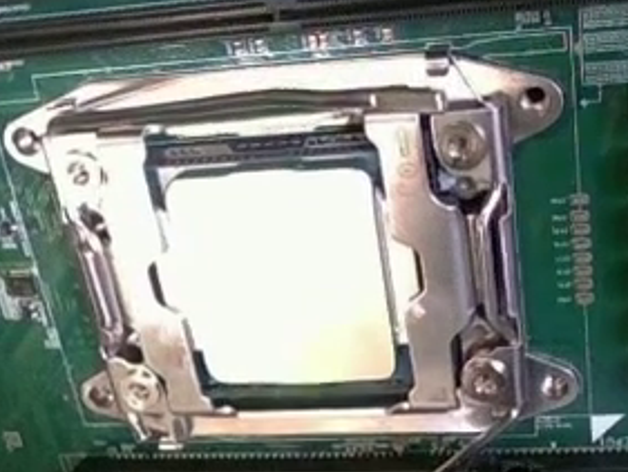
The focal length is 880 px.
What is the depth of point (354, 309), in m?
0.16
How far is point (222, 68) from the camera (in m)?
0.15
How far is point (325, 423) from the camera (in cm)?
18.2
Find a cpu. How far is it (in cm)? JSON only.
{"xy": [284, 274], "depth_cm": 16.1}
